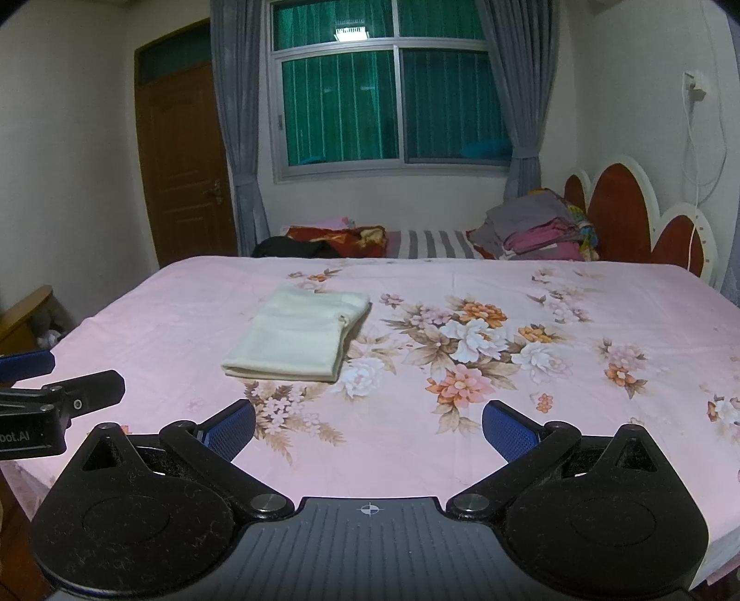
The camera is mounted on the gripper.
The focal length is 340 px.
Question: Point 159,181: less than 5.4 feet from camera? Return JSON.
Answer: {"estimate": false}

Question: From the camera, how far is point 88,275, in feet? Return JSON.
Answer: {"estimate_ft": 6.3}

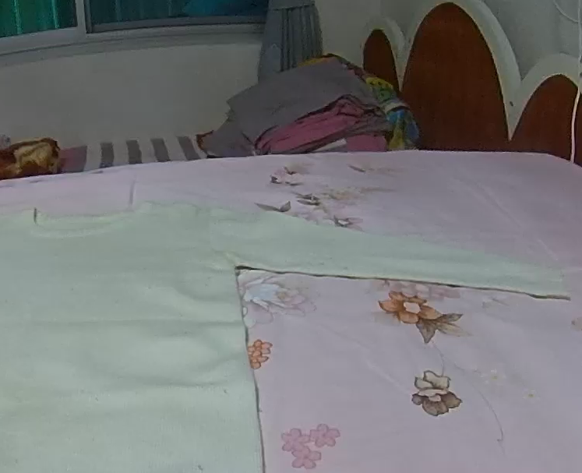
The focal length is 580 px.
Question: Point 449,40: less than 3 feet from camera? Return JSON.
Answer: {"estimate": false}

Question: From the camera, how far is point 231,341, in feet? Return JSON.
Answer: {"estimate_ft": 1.5}

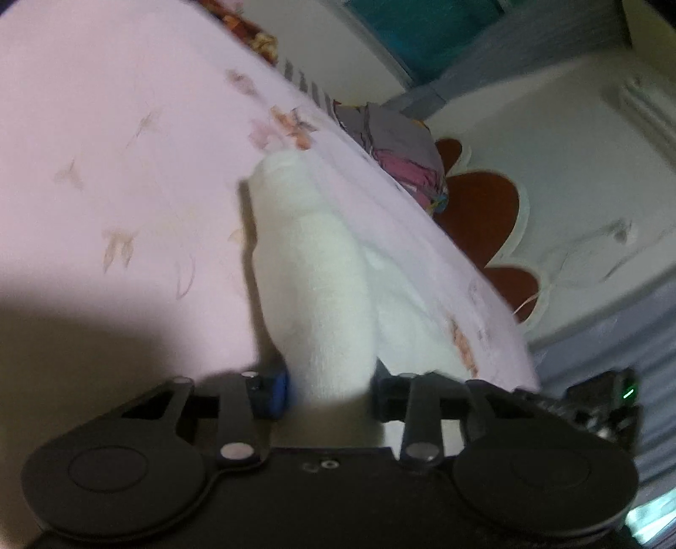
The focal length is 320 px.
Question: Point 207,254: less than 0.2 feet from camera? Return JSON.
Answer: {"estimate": false}

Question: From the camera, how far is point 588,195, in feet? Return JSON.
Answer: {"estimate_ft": 3.9}

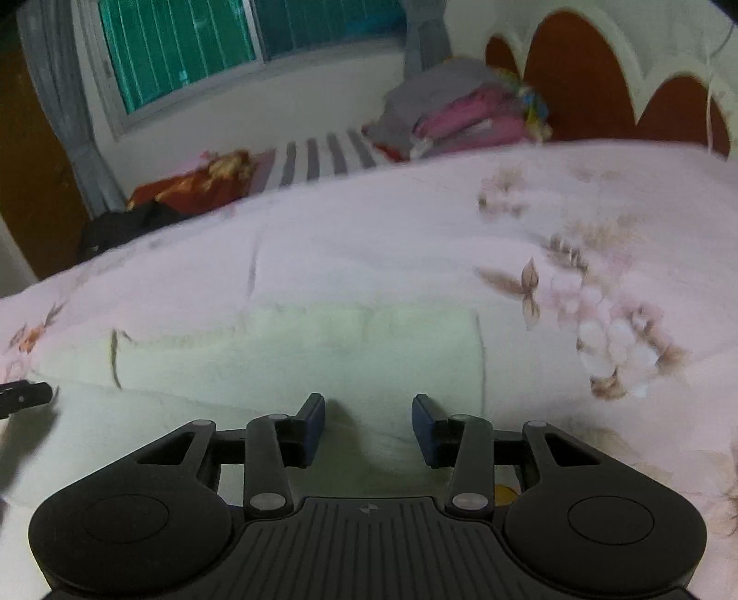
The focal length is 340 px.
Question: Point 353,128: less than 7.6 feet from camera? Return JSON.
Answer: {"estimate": true}

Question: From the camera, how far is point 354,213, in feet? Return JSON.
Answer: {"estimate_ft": 1.0}

